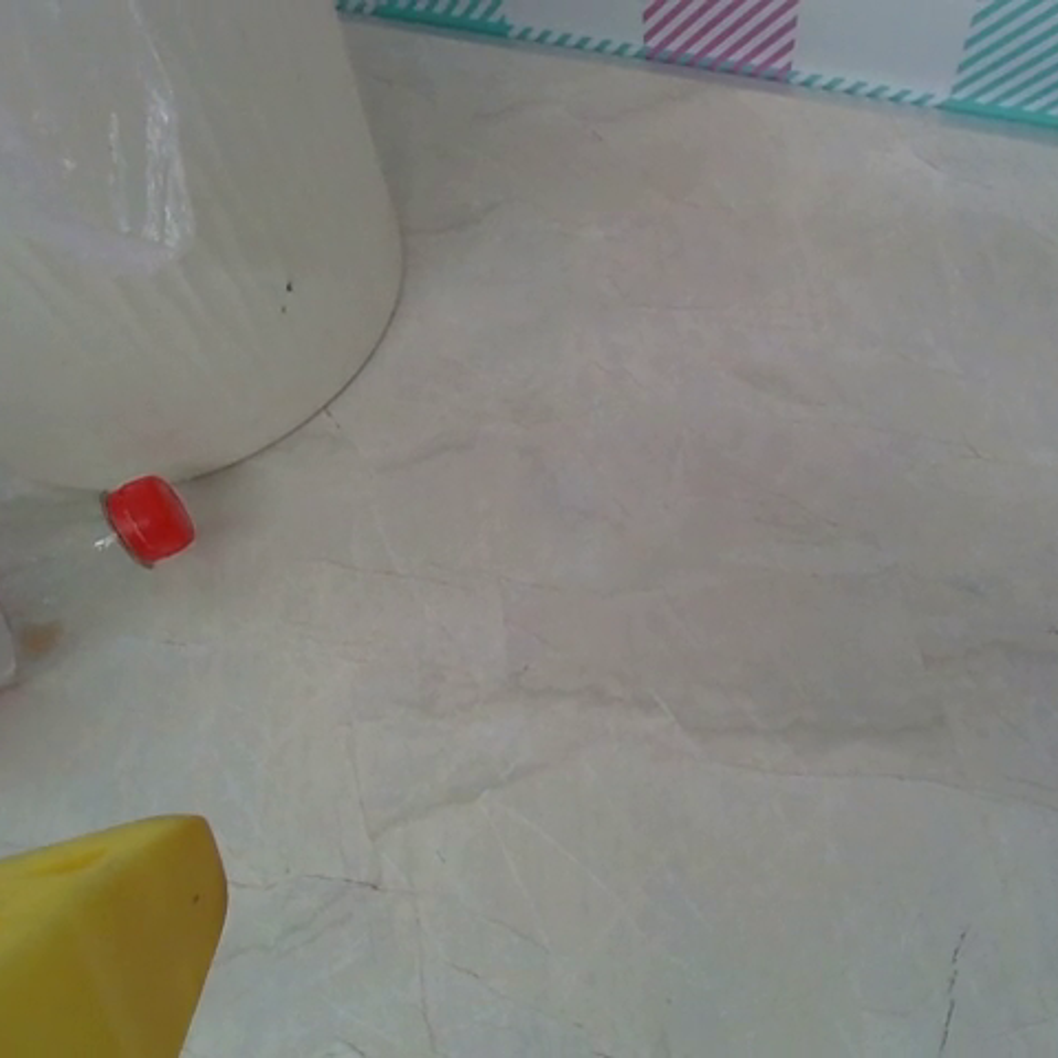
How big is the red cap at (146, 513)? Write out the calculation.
Actual size ≈ 3.0 cm
Opposite edges: (130, 481), (168, 556)
Size in pixels = √((168 - 130)² + (556 - 481)²) = 84 px
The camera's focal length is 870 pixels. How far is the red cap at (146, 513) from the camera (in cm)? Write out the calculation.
Depth = focal length · actual size / size in pixels = 870 · 3.0 / 84 = 31.1 cm
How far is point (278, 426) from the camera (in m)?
0.364
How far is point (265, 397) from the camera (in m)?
0.345
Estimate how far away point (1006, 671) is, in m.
0.308
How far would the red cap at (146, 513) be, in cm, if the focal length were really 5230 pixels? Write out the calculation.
Depth = focal length · actual size / size in pixels = 5230 · 3.0 / 84 = 186.8 cm
